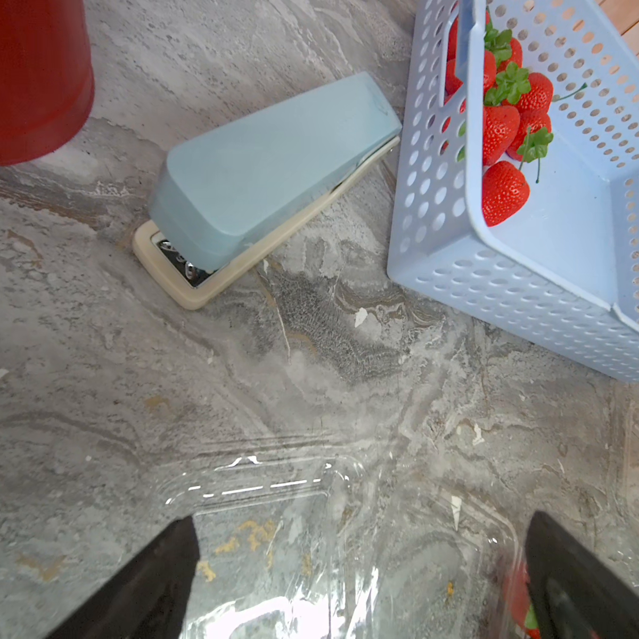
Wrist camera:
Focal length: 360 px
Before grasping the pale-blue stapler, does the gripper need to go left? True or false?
true
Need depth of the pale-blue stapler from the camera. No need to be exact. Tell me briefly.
The range from the camera to the pale-blue stapler is 0.13 metres.
